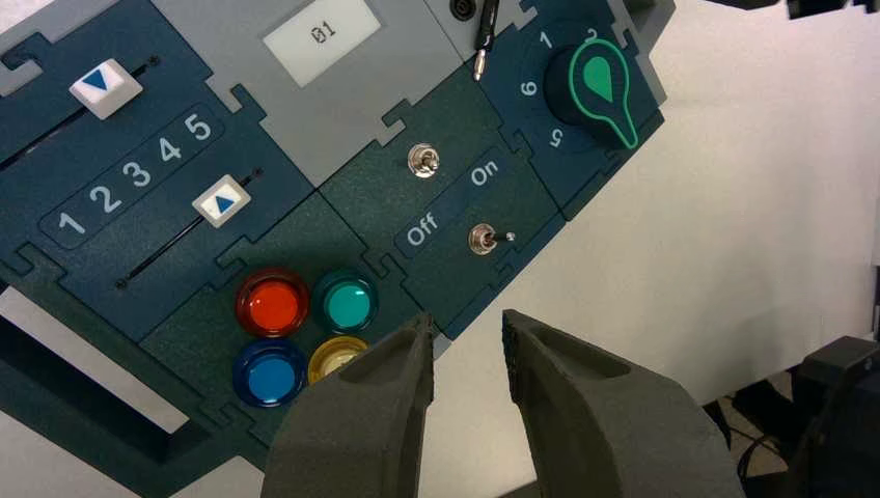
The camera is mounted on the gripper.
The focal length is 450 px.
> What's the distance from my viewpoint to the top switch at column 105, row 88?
approximately 16.4 centimetres
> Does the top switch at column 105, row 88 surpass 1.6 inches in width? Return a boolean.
false
